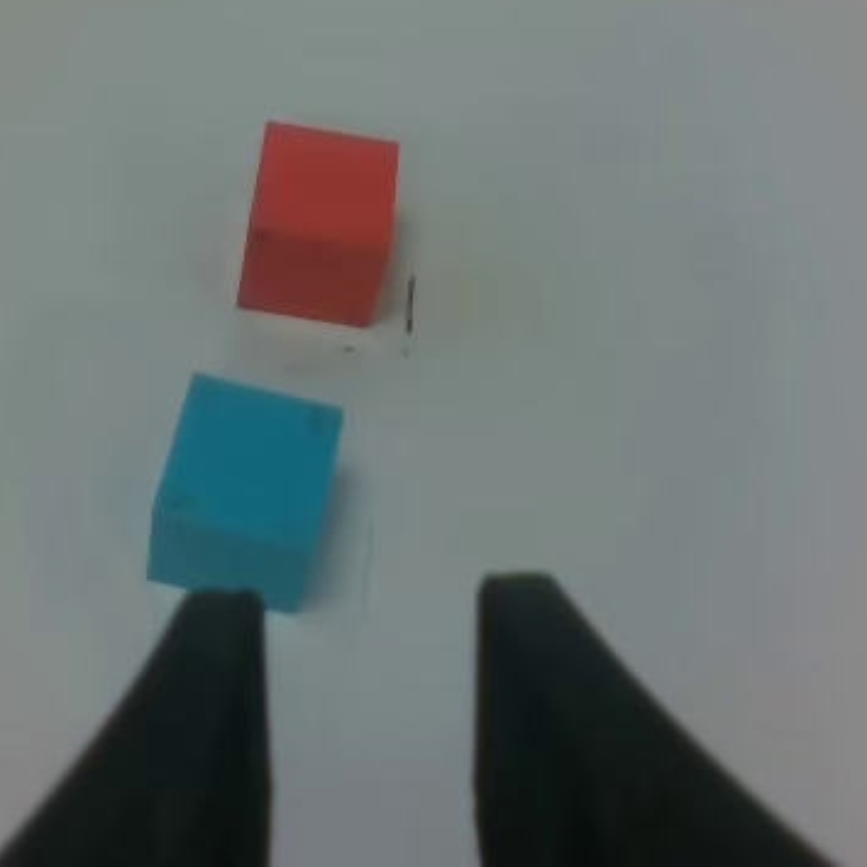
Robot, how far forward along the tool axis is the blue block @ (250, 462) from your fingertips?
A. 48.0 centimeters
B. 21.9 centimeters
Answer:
B.
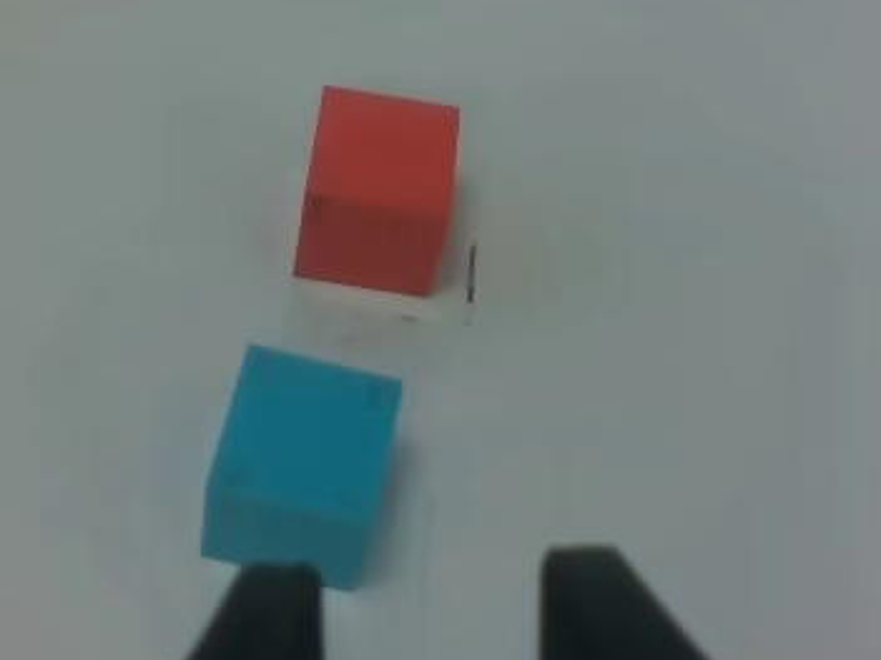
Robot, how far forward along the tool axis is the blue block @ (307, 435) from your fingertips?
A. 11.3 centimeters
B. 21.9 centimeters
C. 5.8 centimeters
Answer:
B.
